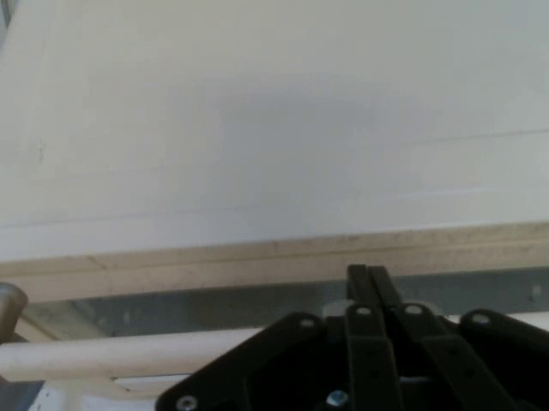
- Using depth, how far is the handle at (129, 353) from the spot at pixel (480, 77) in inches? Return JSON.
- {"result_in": 9.9}
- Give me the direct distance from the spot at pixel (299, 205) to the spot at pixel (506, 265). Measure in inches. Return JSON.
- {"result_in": 4.8}
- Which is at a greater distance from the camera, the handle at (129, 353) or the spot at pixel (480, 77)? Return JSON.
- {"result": "spot at pixel (480, 77)"}
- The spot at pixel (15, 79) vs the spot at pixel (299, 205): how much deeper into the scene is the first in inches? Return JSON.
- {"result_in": 2.7}
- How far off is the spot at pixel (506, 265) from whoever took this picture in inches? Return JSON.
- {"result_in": 11.6}
